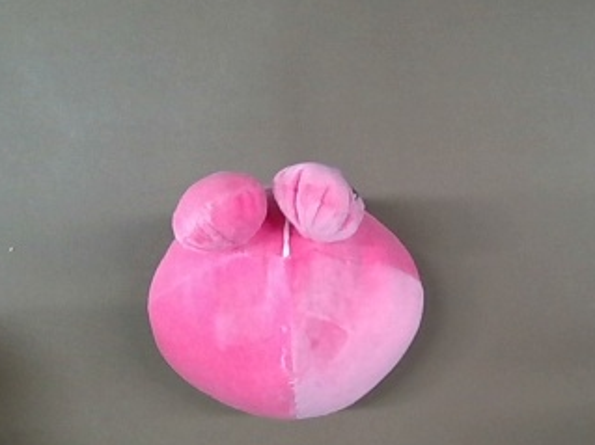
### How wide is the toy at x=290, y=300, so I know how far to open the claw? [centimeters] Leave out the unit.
17.8

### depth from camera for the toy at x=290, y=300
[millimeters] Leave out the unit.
443

